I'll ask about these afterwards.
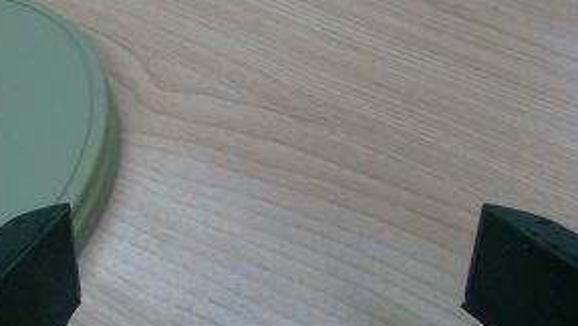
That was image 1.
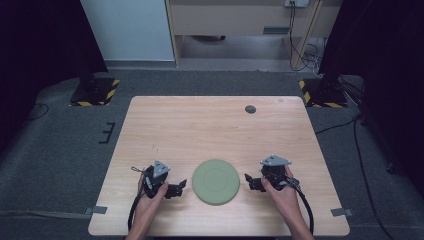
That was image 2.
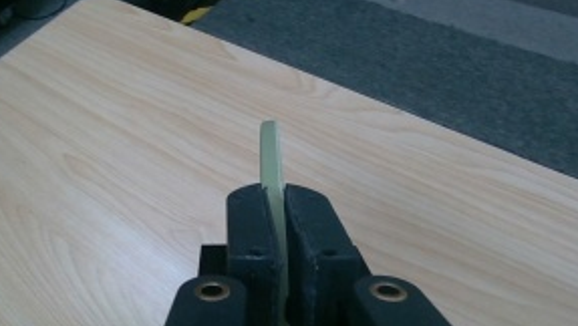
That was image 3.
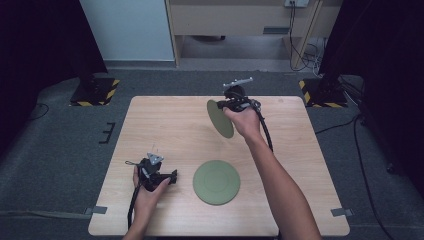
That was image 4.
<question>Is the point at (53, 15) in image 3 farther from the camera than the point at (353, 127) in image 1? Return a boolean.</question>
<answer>true</answer>
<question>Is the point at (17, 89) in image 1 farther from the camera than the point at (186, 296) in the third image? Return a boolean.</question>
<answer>true</answer>
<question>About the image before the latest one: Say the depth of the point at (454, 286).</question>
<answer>27.8cm</answer>
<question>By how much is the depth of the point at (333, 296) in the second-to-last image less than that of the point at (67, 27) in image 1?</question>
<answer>9.0cm</answer>
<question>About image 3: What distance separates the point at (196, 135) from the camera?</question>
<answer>35.4cm</answer>
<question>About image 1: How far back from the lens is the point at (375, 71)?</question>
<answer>18.3cm</answer>
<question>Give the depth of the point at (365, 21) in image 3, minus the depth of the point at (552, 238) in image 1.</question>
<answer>131.5cm</answer>
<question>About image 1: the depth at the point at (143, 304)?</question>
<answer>12.2cm</answer>
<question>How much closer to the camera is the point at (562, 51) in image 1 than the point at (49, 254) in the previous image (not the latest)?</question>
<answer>9.2cm</answer>
